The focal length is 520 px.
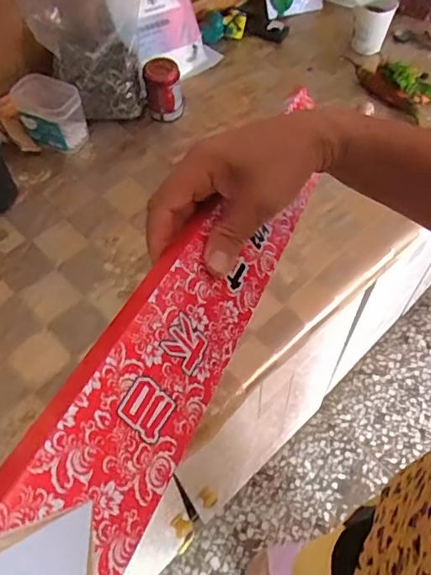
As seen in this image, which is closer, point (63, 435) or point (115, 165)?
point (63, 435)

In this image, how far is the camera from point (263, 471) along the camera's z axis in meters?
1.234

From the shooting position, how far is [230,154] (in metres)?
0.307

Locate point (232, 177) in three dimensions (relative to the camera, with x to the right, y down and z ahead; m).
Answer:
(0.011, -0.066, 0.310)

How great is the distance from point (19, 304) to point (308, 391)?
88.6 centimetres

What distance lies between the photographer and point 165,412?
0.884 ft

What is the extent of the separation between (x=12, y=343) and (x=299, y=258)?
359 mm

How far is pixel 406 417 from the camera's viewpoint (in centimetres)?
130.6

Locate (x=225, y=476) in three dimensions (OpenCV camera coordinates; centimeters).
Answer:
(2.4, 44.2, 123.7)

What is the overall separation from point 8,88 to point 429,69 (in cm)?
69.1

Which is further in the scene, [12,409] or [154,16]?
[154,16]

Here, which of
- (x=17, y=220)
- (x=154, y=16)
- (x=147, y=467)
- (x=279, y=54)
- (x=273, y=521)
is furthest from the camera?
(x=273, y=521)

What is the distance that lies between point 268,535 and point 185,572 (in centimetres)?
19.1

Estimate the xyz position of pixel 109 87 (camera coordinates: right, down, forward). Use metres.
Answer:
(-0.147, -0.281, 0.740)

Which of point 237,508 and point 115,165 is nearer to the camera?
point 115,165

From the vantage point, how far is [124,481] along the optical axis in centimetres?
24.2

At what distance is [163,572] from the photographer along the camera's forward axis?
1130 mm

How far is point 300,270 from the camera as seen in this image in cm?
65.9

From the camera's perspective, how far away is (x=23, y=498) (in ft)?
0.690

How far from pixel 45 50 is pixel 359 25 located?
1.701 feet

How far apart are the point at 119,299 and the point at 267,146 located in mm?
382

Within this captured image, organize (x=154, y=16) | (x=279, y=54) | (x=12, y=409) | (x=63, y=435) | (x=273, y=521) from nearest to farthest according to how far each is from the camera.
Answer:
(x=63, y=435)
(x=12, y=409)
(x=154, y=16)
(x=279, y=54)
(x=273, y=521)

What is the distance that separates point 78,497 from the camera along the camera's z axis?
22.6cm
